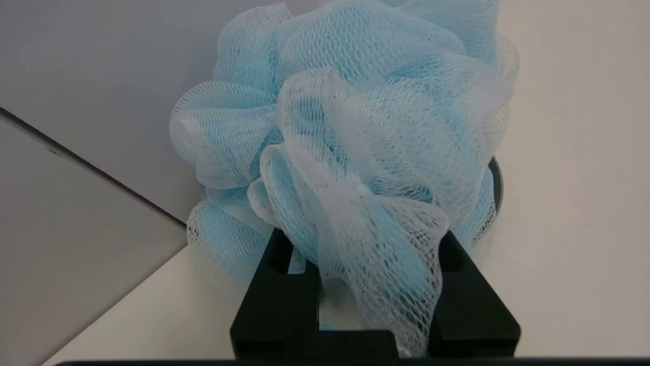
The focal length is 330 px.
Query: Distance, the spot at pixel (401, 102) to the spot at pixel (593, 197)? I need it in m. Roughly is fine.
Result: Just about 0.16 m.
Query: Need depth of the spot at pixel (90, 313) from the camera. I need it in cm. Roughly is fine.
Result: Close to 23 cm.
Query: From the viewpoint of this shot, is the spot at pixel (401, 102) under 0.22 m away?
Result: yes
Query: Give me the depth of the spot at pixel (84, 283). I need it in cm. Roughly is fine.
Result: That's 21 cm.
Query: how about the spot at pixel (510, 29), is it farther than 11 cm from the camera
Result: yes
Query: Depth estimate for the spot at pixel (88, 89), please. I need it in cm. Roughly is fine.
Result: 14 cm or so.
